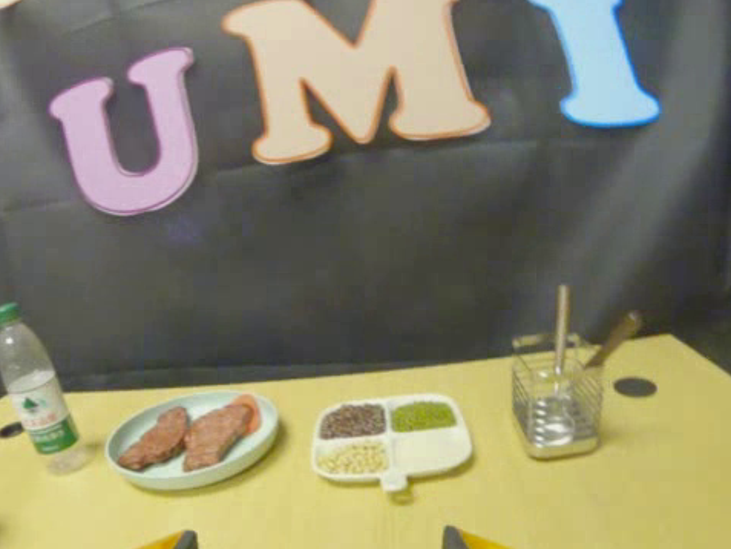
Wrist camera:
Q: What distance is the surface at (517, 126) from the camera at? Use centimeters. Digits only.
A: 76.9
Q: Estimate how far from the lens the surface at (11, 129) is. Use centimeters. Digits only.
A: 82.3
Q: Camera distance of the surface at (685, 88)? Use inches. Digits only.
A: 27.4
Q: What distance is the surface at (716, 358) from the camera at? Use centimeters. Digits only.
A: 76.0
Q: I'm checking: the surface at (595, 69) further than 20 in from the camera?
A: Yes
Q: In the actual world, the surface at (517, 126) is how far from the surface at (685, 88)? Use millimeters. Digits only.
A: 344
